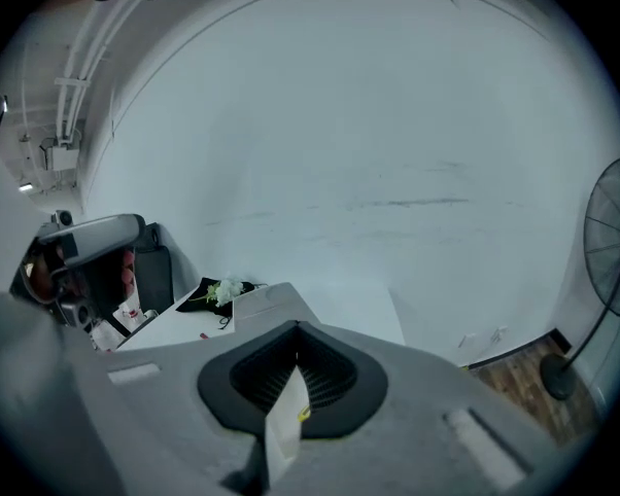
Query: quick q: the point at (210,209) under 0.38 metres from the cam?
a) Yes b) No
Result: b
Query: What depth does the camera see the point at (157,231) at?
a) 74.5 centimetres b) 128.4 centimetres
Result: a
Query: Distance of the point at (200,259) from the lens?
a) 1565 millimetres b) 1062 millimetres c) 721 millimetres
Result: c
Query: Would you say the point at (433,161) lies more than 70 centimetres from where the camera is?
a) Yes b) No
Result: b
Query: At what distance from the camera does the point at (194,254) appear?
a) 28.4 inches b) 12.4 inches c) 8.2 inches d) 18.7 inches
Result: a
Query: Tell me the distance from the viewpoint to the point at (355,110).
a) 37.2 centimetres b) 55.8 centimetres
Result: a
